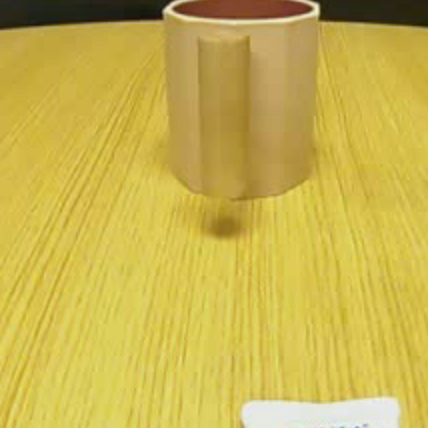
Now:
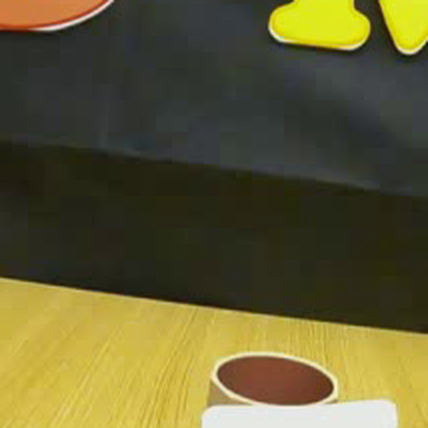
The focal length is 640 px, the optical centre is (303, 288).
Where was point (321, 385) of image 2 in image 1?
[296, 8]
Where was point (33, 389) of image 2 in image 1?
out of view
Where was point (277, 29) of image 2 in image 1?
out of view
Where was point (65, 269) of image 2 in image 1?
[36, 18]
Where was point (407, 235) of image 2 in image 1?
out of view
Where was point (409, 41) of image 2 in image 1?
out of view
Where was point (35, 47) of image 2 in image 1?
out of view
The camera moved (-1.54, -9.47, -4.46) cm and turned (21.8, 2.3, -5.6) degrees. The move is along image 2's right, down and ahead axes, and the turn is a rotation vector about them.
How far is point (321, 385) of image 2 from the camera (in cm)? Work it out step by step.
Match in image 1: (296, 8)
Lens distortion: too large to triangulate
Depth ≈ 34.3 cm
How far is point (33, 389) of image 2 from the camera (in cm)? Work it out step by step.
Match in image 1: out of view, so can't triangulate
Depth ≈ 45.5 cm
